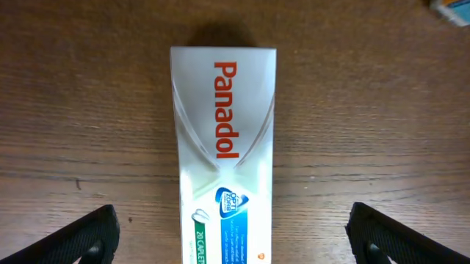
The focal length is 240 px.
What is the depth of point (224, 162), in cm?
12.4
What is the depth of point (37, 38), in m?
0.129
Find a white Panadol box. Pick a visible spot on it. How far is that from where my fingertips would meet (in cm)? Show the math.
Where the fingertips would meet: at (233, 216), depth ≈ 9.5 cm
White Panadol box: at (222, 76), depth ≈ 11.7 cm
Forward = object depth - fingertip depth = 11.7 - 9.5 = 2.2 cm
Right of the fingertips ≈ -0.5 cm
Down from the fingertips ≈ -6.1 cm
Distance = √(forward² + right² + down²) = √(2.2² + (-0.5)² + (-6.1)²) = 6.5 cm
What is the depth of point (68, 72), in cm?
13.4
